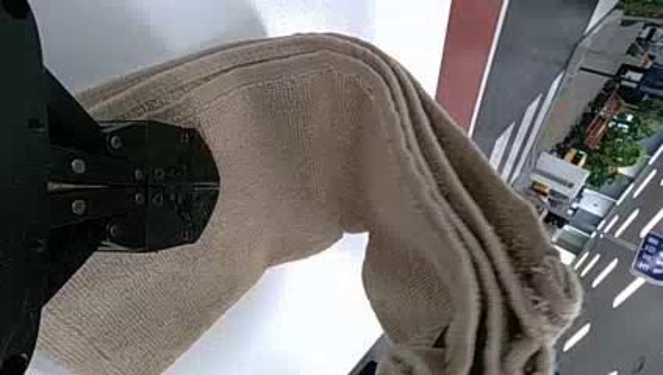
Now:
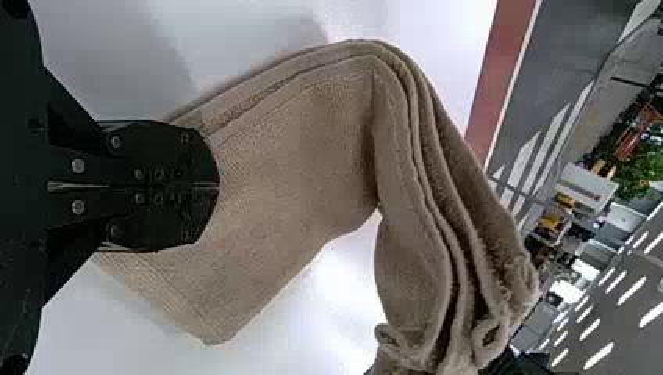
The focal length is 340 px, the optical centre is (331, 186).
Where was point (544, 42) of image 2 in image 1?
[515, 34]
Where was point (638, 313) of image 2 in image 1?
[611, 294]
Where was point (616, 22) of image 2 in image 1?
[582, 15]
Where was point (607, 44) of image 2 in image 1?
[574, 36]
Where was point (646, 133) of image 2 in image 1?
[613, 121]
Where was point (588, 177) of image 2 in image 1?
[562, 165]
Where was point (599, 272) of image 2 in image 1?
[575, 257]
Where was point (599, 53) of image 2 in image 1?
[567, 45]
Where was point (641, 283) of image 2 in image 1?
[613, 265]
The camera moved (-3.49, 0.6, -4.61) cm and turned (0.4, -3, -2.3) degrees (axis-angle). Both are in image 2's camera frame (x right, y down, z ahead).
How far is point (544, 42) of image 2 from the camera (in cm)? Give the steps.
Match in image 1: (515, 34)
Lens distortion: small
Corrected for the turn = (515, 34) rotated by (-0.4, 3, 2.3) degrees = (544, 40)
Disparity in y = 40 - 42 = -2 px, too small to triangulate
Depth by eye ≈ 294.7 cm
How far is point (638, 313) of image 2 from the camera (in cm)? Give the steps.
Match in image 1: (611, 294)
Lens distortion: small
Corrected for the turn = (611, 294) rotated by (-0.4, 3, 2.3) degrees = (638, 314)
Disparity in y = 314 - 313 = 1 px, too small to triangulate
Depth by eye ≈ 659.6 cm
